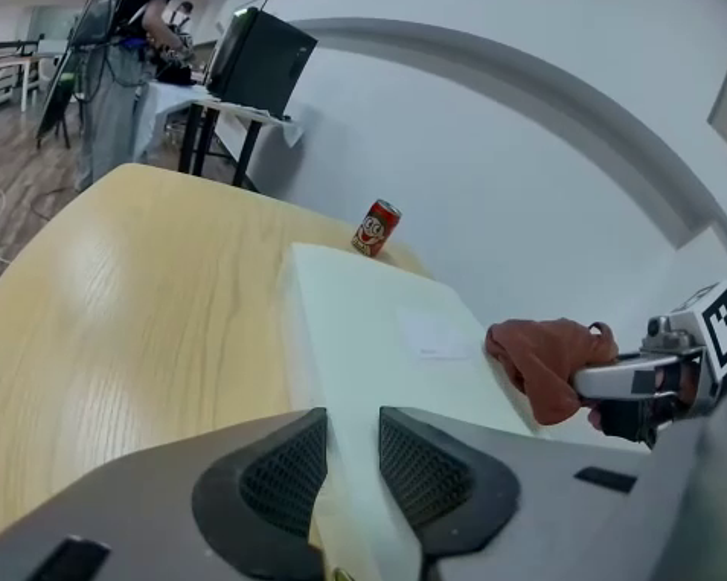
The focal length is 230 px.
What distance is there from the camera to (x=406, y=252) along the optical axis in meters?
0.519

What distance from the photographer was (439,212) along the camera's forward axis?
0.934m

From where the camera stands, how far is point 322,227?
38.6 cm

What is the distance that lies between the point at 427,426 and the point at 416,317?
0.103 m

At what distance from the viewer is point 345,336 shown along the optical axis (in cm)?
13.4

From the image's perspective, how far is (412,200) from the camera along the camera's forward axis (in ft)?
3.293

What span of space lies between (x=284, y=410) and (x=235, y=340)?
64 mm

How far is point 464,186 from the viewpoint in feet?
2.808

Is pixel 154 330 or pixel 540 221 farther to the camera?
pixel 540 221

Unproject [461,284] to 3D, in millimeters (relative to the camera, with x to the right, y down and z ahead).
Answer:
(402, -26, 913)

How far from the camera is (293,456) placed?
2.83 inches

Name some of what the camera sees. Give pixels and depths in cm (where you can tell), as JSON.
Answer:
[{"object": "flat board", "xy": [365, 317], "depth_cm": 14.9}, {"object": "person", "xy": [131, 44]}]

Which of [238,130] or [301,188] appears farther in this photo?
[238,130]

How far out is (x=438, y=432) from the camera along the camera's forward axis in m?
0.076

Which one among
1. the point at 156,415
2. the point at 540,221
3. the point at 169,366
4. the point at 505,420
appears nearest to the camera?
the point at 156,415

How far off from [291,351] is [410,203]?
3.270 ft

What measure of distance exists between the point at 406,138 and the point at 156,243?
1.124 m

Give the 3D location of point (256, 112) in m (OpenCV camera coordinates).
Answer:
(-0.539, -0.931, 0.951)
